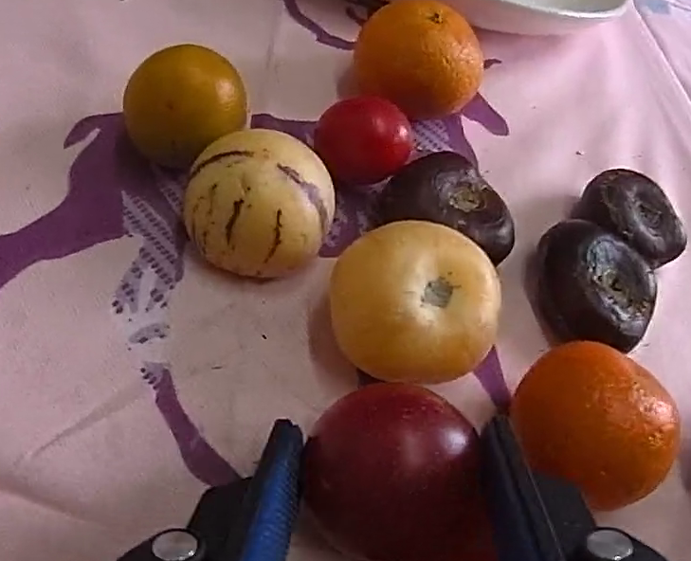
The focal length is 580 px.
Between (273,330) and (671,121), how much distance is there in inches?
10.19

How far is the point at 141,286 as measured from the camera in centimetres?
14.9

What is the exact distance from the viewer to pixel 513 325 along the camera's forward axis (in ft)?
0.57

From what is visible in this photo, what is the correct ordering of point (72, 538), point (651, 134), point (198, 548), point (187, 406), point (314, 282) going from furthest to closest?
1. point (651, 134)
2. point (314, 282)
3. point (187, 406)
4. point (72, 538)
5. point (198, 548)

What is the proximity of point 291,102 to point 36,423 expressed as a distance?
13.6cm

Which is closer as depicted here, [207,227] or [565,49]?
[207,227]

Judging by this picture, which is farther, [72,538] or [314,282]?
[314,282]

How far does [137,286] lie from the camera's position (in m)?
0.15

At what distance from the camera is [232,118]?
0.16 meters

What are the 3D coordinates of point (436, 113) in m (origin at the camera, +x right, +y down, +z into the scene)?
(0.032, -0.060, 0.201)

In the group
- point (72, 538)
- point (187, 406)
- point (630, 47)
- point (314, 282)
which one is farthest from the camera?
point (630, 47)

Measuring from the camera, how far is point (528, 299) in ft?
0.60

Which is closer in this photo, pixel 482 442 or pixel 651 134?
pixel 482 442

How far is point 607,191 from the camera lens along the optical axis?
7.58 inches

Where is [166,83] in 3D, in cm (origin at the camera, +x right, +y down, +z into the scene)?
(-5.0, -5.4, 14.9)

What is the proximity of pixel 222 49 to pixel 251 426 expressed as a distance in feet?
0.47

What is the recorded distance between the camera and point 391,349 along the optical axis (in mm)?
133

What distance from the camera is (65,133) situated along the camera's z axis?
0.558 ft

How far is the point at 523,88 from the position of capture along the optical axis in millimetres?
248

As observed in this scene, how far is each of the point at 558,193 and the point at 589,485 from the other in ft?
0.42

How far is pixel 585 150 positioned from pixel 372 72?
0.11 m

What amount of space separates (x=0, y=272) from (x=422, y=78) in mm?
145

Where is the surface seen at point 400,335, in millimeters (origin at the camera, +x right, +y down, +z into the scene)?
(12, 13, 132)
